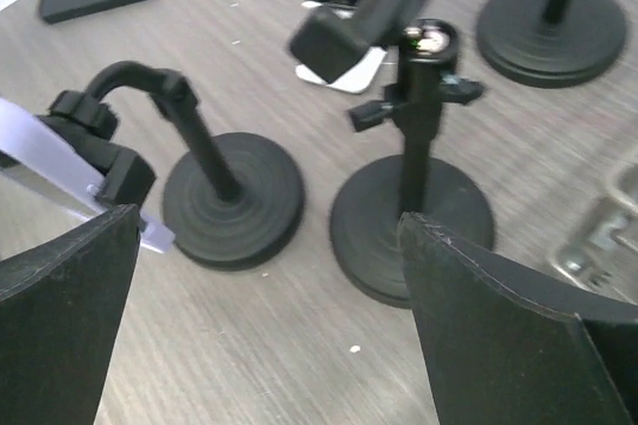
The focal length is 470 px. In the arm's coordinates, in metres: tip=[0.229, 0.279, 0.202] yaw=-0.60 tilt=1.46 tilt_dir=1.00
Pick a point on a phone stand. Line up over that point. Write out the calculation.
Phone stand: at (234, 191)
Where the gripper would land: (332, 349)
Offset right in the image ~ -0.063 m
Offset up in the image ~ 0.108 m
Image right, in the arm's axes = (cos(yaw), sin(yaw)) = (cos(-0.60), sin(-0.60)) = (0.825, -0.565)
Image up, in the arm's axes = (-sin(yaw), cos(yaw)) = (0.565, 0.825)
Move = offset right * image right + offset up * image up = -0.063 * (0.825, -0.565) + 0.108 * (0.565, 0.825) = (0.009, 0.125) m
New position = tip + move = (0.229, 0.279) + (0.009, 0.125) = (0.238, 0.404) m
Distance to move = sqrt(0.009**2 + 0.125**2) = 0.125 m
Lined up to begin with (within 0.02 m)? 0.125 >= 0.02, so no
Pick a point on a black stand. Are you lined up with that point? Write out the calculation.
Black stand: at (560, 38)
Where the gripper would land: (332, 349)
Offset right in the image ~ 0.194 m
Offset up in the image ~ 0.216 m
Image right, in the arm's axes = (cos(yaw), sin(yaw)) = (cos(-0.60), sin(-0.60)) = (0.825, -0.565)
Image up, in the arm's axes = (-sin(yaw), cos(yaw)) = (0.565, 0.825)
Move = offset right * image right + offset up * image up = 0.194 * (0.825, -0.565) + 0.216 * (0.565, 0.825) = (0.282, 0.069) m
New position = tip + move = (0.229, 0.279) + (0.282, 0.069) = (0.511, 0.348) m
Distance to move = sqrt(0.282**2 + 0.069**2) = 0.290 m
Lined up (within 0.02 m)? 0.290 >= 0.02, so no
